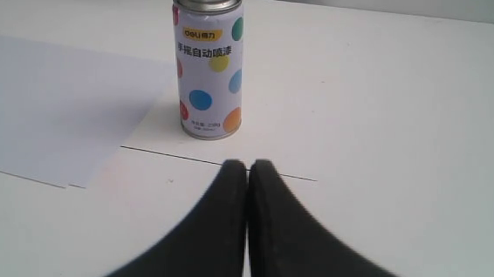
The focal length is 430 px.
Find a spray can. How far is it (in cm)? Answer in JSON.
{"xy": [209, 60], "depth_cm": 36.3}
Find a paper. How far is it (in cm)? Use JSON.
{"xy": [45, 104], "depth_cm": 45.0}
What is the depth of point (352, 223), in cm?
33.2
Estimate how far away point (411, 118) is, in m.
0.446
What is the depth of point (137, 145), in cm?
40.2
